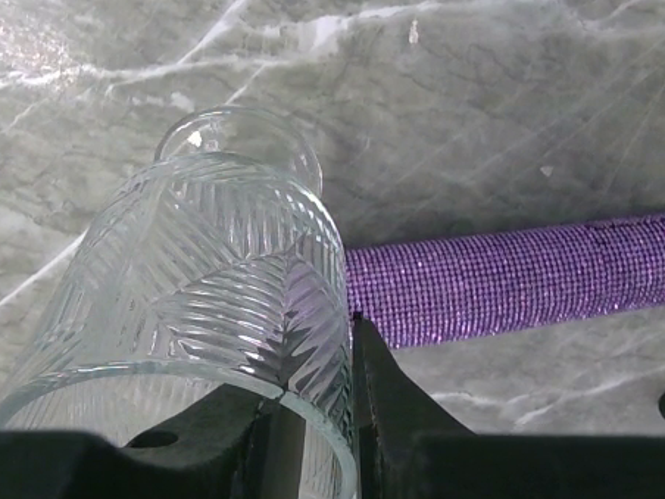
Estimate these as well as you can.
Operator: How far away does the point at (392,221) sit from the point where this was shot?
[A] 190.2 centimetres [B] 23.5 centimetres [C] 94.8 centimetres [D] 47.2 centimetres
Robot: [B]
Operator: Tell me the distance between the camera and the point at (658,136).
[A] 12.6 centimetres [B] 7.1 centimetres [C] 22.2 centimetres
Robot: [C]
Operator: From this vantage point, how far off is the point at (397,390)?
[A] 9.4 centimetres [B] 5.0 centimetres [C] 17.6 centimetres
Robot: [A]
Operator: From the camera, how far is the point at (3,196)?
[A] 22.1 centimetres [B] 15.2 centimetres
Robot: [A]
